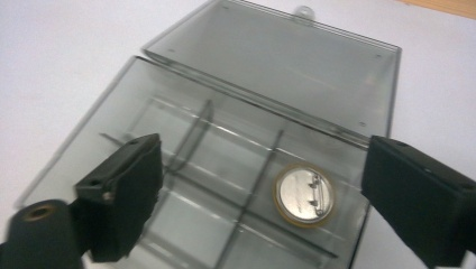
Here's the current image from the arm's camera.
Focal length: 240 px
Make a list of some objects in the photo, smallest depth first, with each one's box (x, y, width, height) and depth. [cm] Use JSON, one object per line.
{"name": "clear plastic compartment box", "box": [22, 0, 379, 269], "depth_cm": 16.6}
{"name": "round silver pin badge", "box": [273, 164, 62, 64], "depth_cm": 17.2}

